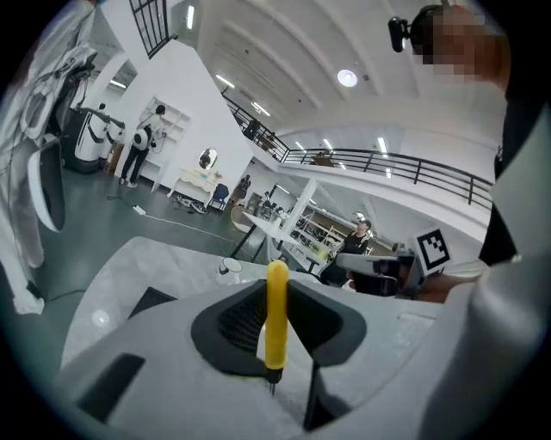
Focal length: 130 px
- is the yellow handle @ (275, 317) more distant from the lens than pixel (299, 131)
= no
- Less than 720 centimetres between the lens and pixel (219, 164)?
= yes
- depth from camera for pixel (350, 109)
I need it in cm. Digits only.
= 390.2
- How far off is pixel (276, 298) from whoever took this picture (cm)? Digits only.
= 9.0
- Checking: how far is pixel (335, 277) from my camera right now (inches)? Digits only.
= 62.8
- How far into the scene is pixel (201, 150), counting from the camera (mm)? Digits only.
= 2847
